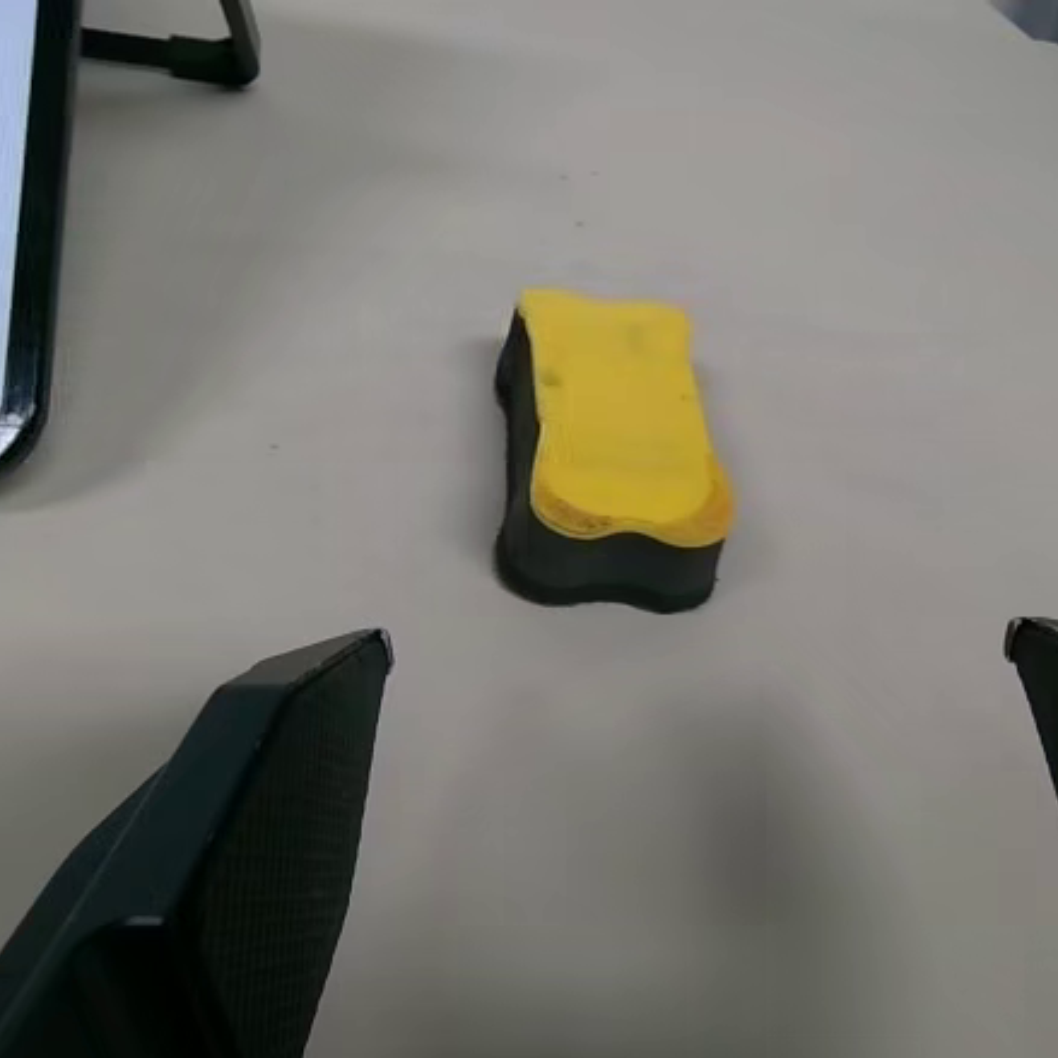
Input: need width of the eraser at (620, 507)
Reply in plain English.
Output: I'd put it at 3.4 centimetres.
